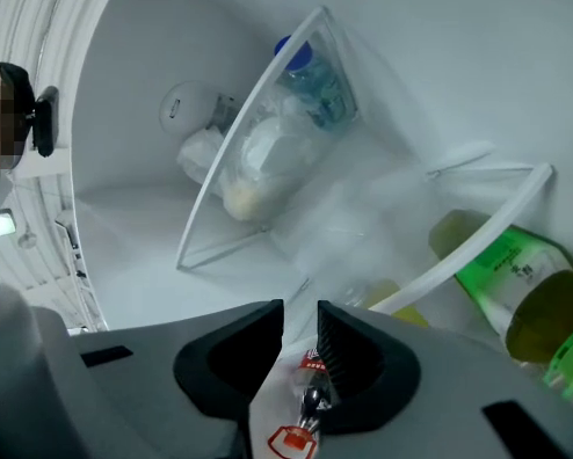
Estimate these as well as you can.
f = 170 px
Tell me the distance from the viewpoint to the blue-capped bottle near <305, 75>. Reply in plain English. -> Estimated at 16.5 cm.
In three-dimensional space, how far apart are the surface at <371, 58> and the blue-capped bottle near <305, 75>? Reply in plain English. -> I get 8.2 cm.
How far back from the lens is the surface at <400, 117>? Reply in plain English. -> Estimated at 18.3 cm.
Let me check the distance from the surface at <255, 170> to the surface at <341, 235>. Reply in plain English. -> Looks like 25.7 cm.
